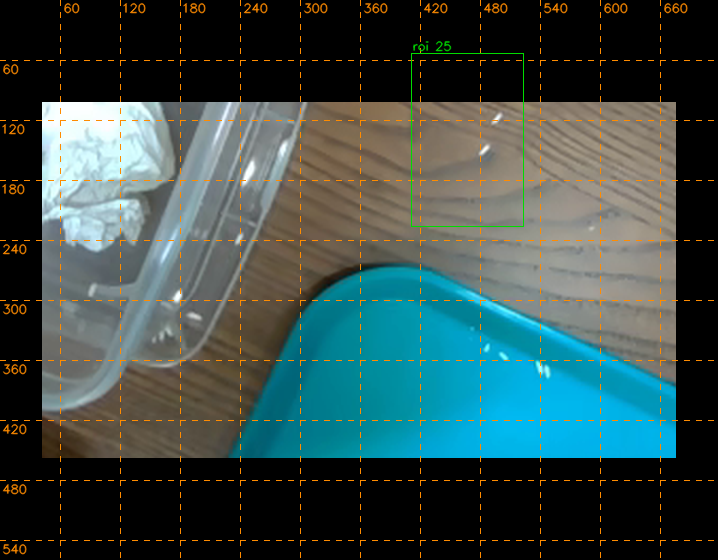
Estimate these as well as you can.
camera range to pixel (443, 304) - 11.8 inches
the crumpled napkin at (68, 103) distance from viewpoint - 10.2 inches
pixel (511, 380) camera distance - 11.9 inches
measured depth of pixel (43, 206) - 10.1 inches
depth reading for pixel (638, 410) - 11.9 inches
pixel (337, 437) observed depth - 12.0 inches
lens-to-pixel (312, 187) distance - 12.0 inches
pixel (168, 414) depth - 12.2 inches
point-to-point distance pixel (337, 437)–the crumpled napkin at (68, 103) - 6.8 inches
